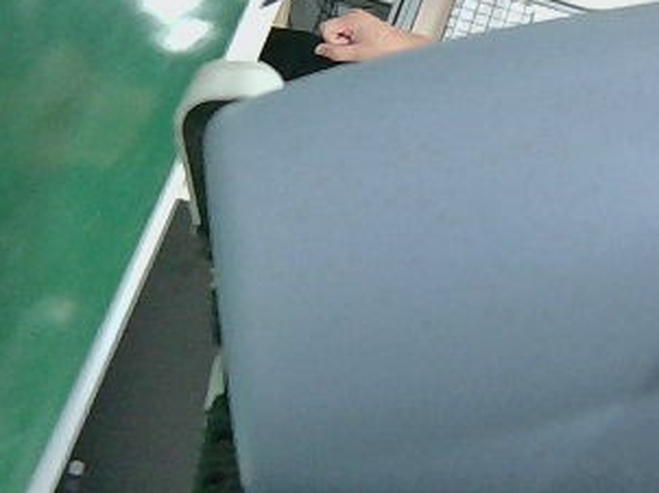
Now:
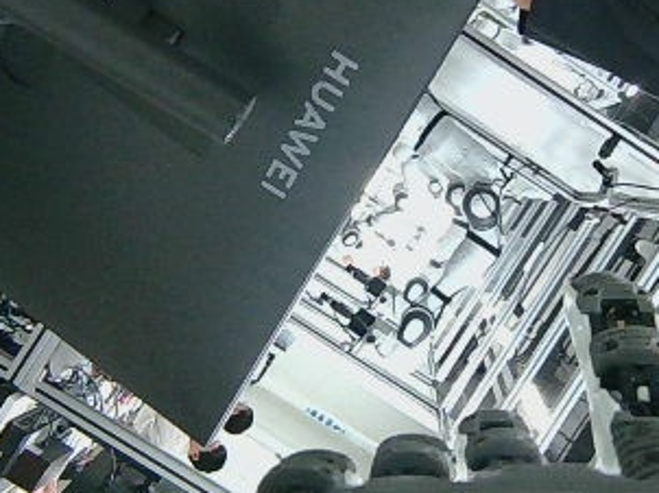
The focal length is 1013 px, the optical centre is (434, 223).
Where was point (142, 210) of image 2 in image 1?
out of view
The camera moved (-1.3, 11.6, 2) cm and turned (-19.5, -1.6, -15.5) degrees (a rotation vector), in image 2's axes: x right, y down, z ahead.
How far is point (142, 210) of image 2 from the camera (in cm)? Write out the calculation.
Same point in image 1: out of view, so can't triangulate
Estimated depth ≈ 68.2 cm
